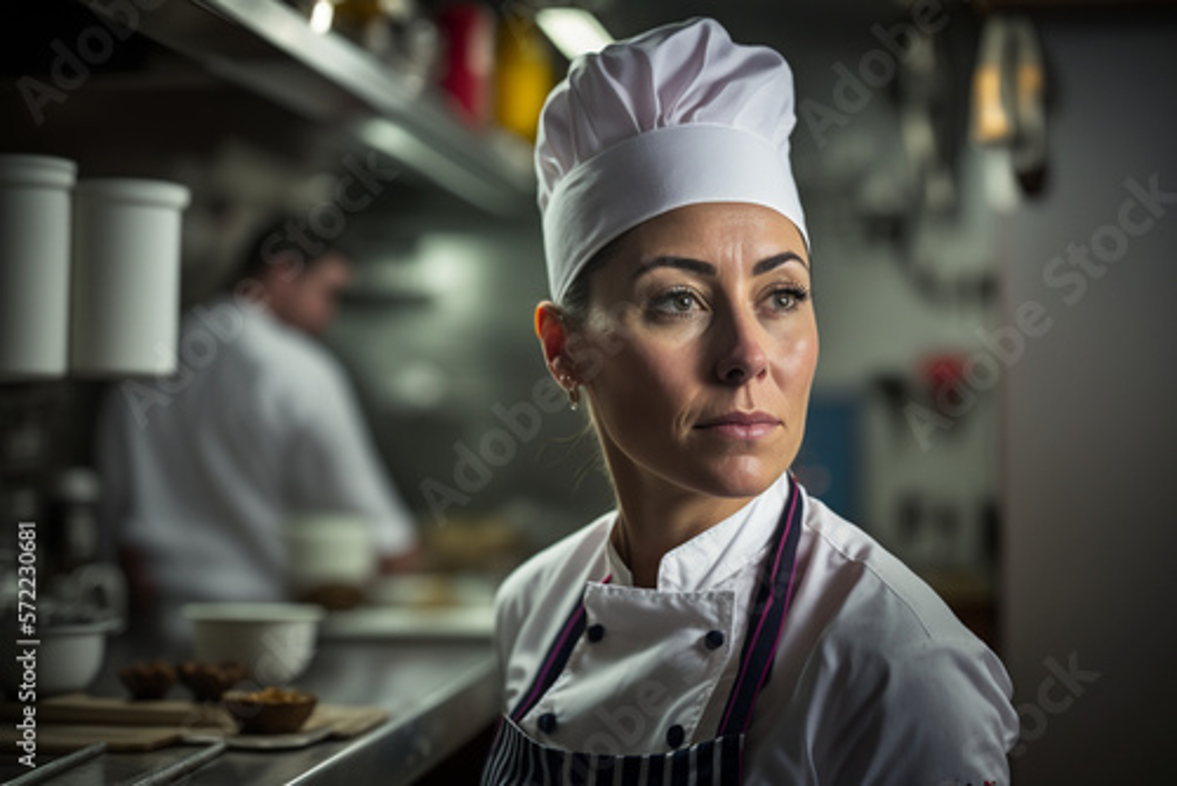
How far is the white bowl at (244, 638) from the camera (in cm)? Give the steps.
Edges: (182, 614), (322, 618)
True size ≈ 18.4 cm
Apparent size = √((322 − 182)² + (618 − 614)²) = 140 px
Focal length ≈ 1280 px
Distance = focal length × true size / apparent size = 1280 × 18.4 / 140 = 168.2 cm
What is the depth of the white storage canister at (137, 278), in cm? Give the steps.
Edges: (131, 178), (126, 376)
True size ≈ 24.1 cm
Apparent size = √((131 − 126)² + (376 − 178)²) = 198 px
Distance = focal length × true size / apparent size = 1280 × 24.1 / 198 = 155.8 cm
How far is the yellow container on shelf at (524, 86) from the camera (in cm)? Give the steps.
Edges: (529, 21), (519, 136)
True size ≈ 30.5 cm
Apparent size = √((529 − 519)² + (136 − 21)²) = 115 px
Distance = focal length × true size / apparent size = 1280 × 30.5 / 115 = 339.5 cm
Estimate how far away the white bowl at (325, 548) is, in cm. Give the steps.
Edges: (285, 553), (375, 553)
True size ≈ 17.7 cm
Apparent size = 375 − 285 = 90 px
Distance = focal length × true size / apparent size = 1280 × 17.7 / 90 = 251.7 cm
